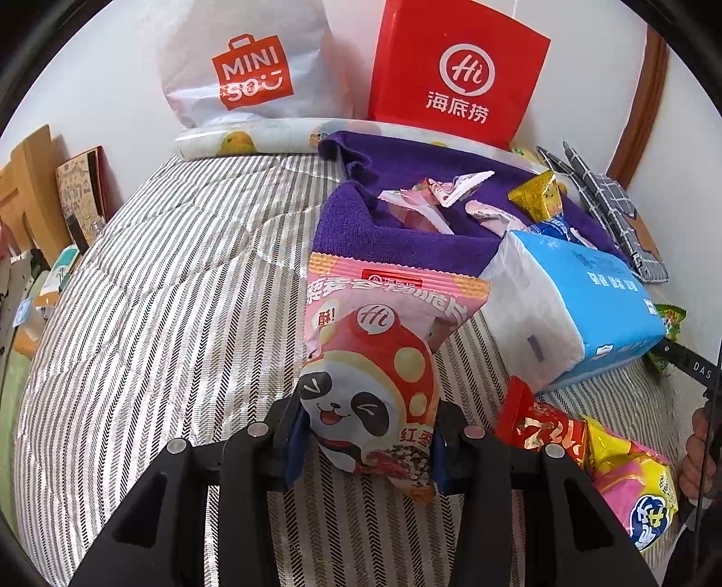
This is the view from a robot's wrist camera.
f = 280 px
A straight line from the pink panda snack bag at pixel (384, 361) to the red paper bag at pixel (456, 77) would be 40.4 centimetres long.
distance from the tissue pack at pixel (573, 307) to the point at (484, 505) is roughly 10.3 centimetres
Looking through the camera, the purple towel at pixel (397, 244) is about 15.0 centimetres away.
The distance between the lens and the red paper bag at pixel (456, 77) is 27.1 centimetres.
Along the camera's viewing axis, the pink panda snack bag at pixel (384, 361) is 7.7 centimetres out.
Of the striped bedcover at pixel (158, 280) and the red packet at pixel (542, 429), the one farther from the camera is the striped bedcover.
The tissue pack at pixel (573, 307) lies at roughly 10.5 centimetres from the camera.
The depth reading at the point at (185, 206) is 20.5 centimetres.
